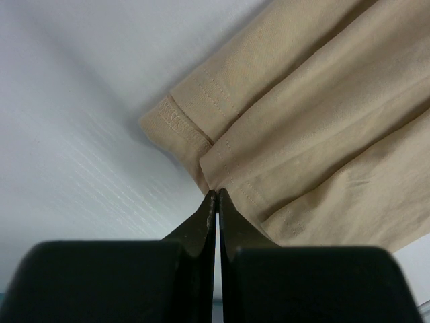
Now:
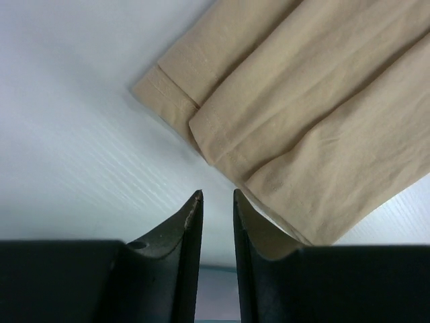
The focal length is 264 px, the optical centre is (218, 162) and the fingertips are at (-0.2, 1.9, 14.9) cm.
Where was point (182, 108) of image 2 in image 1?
[194, 144]
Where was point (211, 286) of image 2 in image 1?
out of view
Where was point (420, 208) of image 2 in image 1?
out of view
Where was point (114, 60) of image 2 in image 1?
[123, 86]
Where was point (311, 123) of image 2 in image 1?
[339, 161]
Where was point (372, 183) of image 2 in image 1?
[398, 225]
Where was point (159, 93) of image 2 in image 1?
[169, 127]
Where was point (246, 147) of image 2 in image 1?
[266, 185]
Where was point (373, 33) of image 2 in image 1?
out of view
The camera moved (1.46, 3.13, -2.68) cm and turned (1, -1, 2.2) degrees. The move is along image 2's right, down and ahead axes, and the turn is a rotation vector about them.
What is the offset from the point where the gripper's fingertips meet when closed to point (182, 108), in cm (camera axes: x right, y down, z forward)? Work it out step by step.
In image 1: (194, 144)
Lens distortion: small
With the camera's turn undone = (194, 144) rotated by (-1, 1, -2.2) degrees = (198, 149)
Parallax in y = 149 - 108 = 41 px
Pixels from centre = 149 - 162 = -13 px
Depth = (focal length × move down - pixels from centre × move ahead) / parallax = (264 × 3.13 - (-13) × (-2.68)) / 41 = (826.32 - 34.84) / 41 = 791.48 / 41 = 19.3 cm
Right of the camera = (x - centre x) × depth / focal length = (182 - 218) × 19.3 / 264 = -2.6 cm
Down from the camera = (y - centre y) × depth / focal length = (108 - 162) × 19.3 / 264 = -3.9 cm
From the fingertips = (right, down, depth) - fingertips = (-2.6, -3.9, 19.3) - (-0.2, 1.9, 14.9) = (-2.4, -5.8, 4.4) cm
Would closing now pinch that exact spot? no
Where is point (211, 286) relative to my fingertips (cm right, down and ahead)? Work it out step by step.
In image 1: out of view, so can't triangulate
Depth ≈ 21.7 cm
Right of the camera = (x - centre x) × depth / focal length = (211 - 218) × 21.7 / 264 = -0.6 cm
Down from the camera = (y - centre y) × depth / focal length = (286 - 162) × 21.7 / 264 = 10.2 cm
From the fingertips = (right, down, depth) - fingertips = (-0.6, 10.2, 21.7) - (-0.2, 1.9, 14.9) = (-0.4, 8.3, 6.8) cm
Would closing now pinch that exact spot? no
